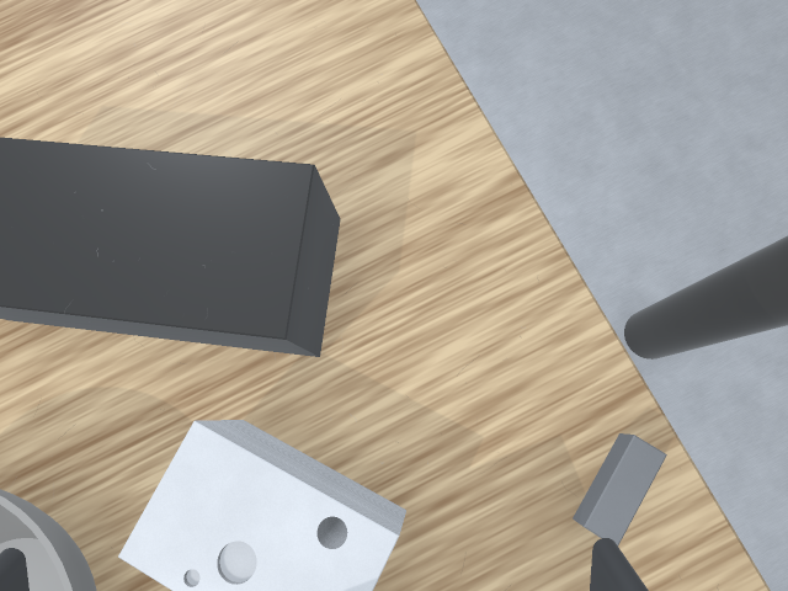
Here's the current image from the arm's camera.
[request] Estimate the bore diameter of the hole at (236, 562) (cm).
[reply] 1.9
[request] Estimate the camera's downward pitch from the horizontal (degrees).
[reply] 77
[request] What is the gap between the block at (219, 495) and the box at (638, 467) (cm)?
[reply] 9.6
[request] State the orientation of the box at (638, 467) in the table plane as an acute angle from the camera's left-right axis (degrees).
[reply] 58
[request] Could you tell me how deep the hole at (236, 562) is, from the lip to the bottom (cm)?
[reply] 0.4
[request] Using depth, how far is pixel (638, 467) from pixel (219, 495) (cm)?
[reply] 21.8
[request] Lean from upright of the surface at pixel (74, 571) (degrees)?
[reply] 13
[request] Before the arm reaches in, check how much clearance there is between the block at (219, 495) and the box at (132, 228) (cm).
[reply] 4.4
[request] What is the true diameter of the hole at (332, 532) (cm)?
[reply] 1.4
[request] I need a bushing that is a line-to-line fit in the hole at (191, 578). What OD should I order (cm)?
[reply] 0.8
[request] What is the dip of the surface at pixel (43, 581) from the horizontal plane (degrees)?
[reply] 0
